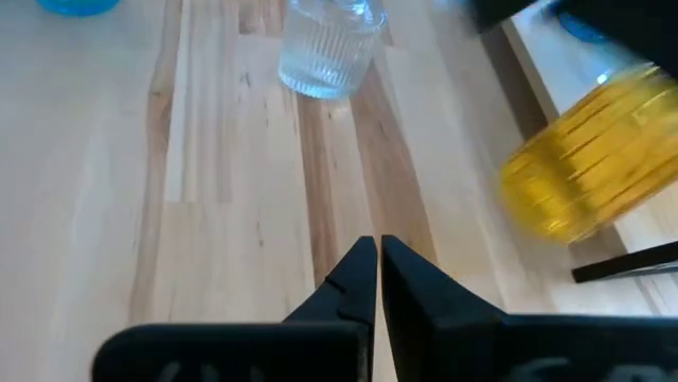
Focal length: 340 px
Give me the depth of point (95, 260).
Answer:
18.2 cm
I want the one farther from the camera, point (324, 35) or point (412, 294).
Answer:
Point (324, 35)
what is distance between point (504, 50) and point (95, 260)
Answer:
41.8 cm
